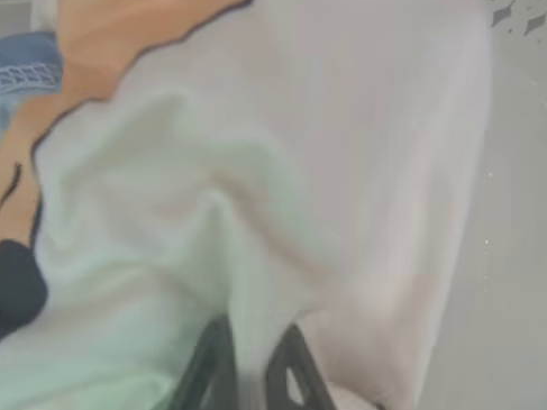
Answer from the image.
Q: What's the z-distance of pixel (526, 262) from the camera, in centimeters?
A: approx. 18.1 centimeters
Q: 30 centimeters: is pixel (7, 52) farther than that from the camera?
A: no
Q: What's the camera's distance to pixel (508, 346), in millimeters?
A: approx. 181 millimeters
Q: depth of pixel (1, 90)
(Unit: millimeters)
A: approx. 136 millimeters
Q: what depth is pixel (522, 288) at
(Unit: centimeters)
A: approx. 18.1 centimeters
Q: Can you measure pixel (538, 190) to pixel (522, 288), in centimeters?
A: approx. 3.2 centimeters
